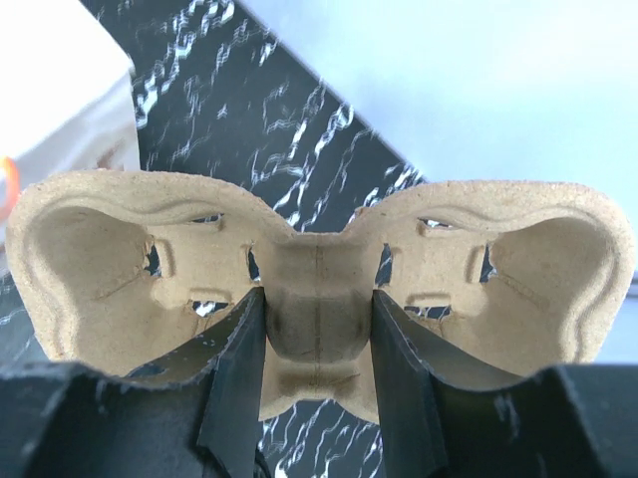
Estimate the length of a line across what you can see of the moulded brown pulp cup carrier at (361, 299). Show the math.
Physical span ≈ 20.4 cm
Edges: (19, 290), (618, 306)
Apparent span = sqrt((618 - 19)^2 + (306 - 290)^2) = 599 px
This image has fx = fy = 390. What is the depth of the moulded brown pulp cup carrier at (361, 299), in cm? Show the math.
Depth = focal length * physical span / apparent span = 390 * 20.4 / 599 = 13.3 cm
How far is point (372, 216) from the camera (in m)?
0.116
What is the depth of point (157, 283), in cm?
17.0
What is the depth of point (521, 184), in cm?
11.4
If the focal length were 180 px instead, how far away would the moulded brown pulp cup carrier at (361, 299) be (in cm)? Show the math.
Depth = focal length * physical span / apparent span = 180 * 20.4 / 599 = 6.1 cm
